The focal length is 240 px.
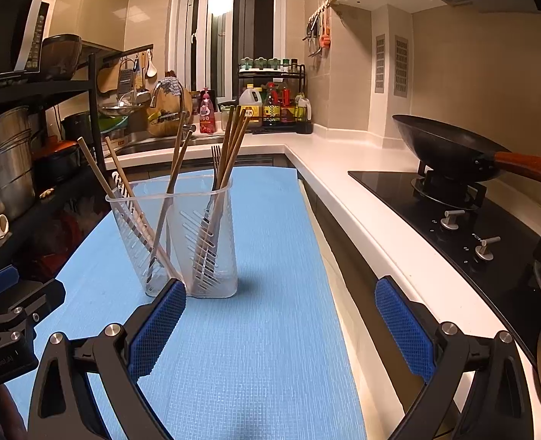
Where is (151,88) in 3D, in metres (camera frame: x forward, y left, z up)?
(1.173, 0.757, 0.822)

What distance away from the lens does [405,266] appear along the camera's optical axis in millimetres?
261

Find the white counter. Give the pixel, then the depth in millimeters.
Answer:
(356, 202), 432 millimeters

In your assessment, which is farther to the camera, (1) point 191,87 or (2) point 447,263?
(1) point 191,87

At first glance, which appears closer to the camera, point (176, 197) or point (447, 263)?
point (176, 197)

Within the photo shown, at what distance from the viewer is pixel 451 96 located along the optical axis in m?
0.59

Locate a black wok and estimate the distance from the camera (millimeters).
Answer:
(452, 149), 321 millimeters

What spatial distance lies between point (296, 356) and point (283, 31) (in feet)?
5.42

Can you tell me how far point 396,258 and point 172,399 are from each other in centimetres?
31.6

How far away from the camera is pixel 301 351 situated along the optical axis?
22.7 centimetres

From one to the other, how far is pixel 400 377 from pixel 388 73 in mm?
1067

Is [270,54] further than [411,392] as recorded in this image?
Yes

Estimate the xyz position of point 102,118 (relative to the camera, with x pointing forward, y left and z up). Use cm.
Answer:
(99.0, 96.5, 56.6)

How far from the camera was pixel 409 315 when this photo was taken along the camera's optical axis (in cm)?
7.6

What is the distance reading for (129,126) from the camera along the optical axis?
122.6cm

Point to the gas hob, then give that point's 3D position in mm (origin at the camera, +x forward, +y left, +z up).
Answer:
[471,225], at (329, -386, -14)

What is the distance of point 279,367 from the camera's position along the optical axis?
211mm

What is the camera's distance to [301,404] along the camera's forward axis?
17.1cm

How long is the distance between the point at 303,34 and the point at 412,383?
5.459 ft

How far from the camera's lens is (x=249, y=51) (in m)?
1.24
